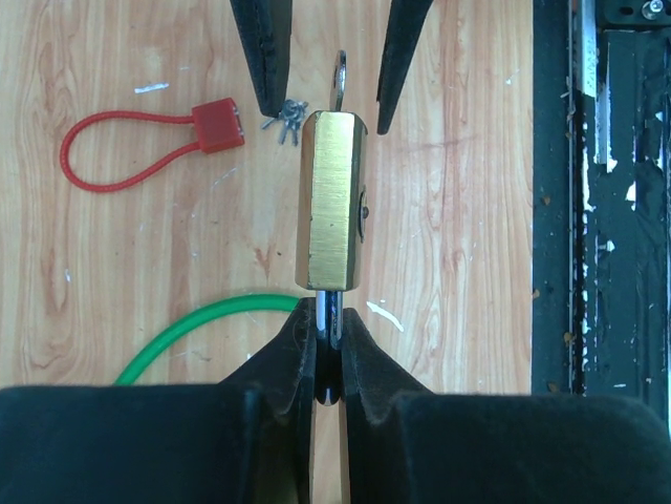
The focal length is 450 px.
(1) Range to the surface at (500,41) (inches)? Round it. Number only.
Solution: 14
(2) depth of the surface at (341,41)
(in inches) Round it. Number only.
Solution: 14
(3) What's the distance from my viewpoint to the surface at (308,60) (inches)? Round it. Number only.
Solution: 14
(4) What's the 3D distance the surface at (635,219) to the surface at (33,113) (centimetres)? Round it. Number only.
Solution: 47
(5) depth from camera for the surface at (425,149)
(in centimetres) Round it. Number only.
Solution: 35
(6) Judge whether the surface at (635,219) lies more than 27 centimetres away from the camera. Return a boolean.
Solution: true
